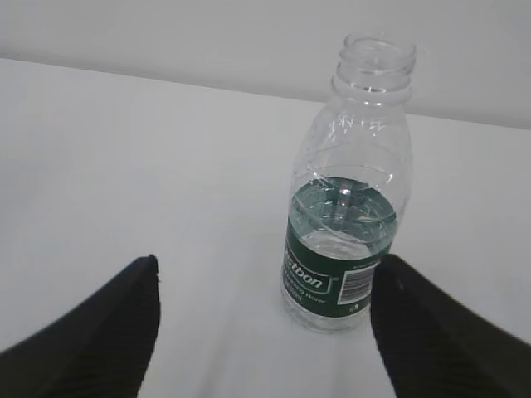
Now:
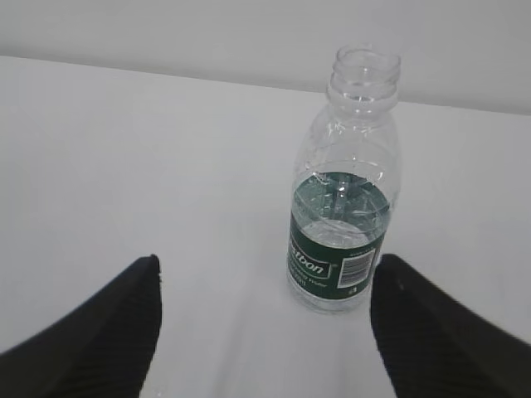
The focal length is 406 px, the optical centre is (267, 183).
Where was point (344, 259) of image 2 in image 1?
[346, 272]
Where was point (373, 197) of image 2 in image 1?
[378, 205]
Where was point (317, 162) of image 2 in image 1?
[318, 165]
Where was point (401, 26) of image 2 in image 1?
[405, 34]
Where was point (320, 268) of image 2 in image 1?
[319, 281]
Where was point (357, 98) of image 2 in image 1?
[366, 89]
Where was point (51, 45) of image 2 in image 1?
[43, 45]
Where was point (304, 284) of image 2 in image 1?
[300, 300]
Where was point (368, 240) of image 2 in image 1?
[372, 252]
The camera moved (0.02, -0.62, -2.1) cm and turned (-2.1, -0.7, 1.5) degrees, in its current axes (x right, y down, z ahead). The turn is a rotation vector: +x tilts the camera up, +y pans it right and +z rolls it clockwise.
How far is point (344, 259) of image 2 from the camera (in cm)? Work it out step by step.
Match in image 1: (346, 272)
Lens distortion: small
Without the rotation = (346, 272) rotated by (2.1, 0.7, -1.5) degrees = (353, 255)
Shift in x = 353 - 344 = 9 px, too small to triangulate
Estimated depth ~ 23.0 cm
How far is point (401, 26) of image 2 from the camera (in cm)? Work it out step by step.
Match in image 1: (405, 34)
Lens distortion: small
Without the rotation = (405, 34) rotated by (2.1, 0.7, -1.5) degrees = (408, 12)
Shift in y = 12 - 26 = -14 px
Pixels from centre = 12 - 183 = -171 px
Depth = (focal length * move down - pixels from centre * move ahead) / shift = (406 * (-0.62) - (-171) * (-2.1)) / (-14) = (-251.72 - 359.1) / (-14) = -610.82 / (-14) = 43.6 cm
